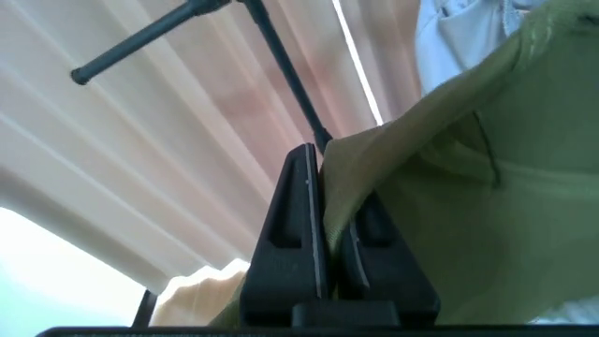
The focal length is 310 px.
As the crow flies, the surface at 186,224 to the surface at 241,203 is 26.7cm.
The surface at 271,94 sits 76.2cm from the camera.
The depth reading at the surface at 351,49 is 69.5cm.
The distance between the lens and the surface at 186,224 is 119.0cm.
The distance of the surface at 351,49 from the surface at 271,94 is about 21.7cm.
